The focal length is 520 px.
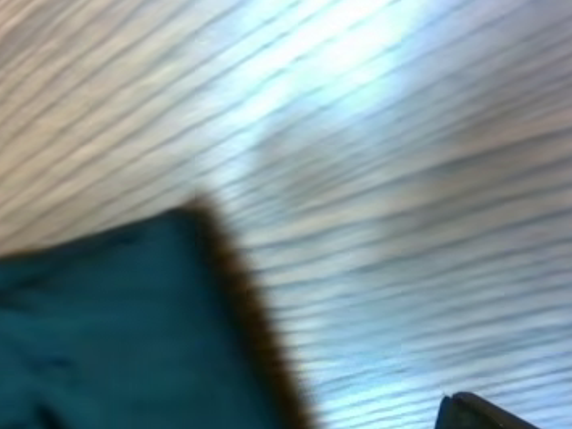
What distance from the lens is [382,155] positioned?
194mm

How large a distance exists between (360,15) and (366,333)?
0.12 meters

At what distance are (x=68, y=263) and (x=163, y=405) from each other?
0.08 meters

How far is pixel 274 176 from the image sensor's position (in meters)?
0.20

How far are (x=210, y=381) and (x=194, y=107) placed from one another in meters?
0.12

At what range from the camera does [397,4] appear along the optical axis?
0.592 feet

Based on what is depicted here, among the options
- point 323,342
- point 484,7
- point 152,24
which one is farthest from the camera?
point 323,342

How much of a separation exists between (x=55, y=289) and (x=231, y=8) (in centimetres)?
14.8

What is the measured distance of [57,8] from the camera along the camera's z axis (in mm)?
203

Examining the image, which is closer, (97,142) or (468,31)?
(468,31)

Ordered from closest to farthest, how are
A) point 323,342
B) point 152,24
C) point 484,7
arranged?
1. point 484,7
2. point 152,24
3. point 323,342

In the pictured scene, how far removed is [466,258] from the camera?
0.20 metres

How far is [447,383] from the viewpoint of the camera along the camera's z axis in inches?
8.35

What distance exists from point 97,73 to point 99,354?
0.424 ft

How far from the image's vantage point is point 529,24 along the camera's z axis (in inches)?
6.92

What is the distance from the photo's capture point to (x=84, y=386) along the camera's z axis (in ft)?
0.81

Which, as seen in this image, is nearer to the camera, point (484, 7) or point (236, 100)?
point (484, 7)

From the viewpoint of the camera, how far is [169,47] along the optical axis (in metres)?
0.20

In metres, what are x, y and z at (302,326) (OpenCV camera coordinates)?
(0.006, 0.046, 0.219)

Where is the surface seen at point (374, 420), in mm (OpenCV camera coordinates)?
(36, 85, 223)

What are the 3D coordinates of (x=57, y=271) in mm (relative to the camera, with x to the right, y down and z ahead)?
(-108, 27, 232)

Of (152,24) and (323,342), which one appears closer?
(152,24)
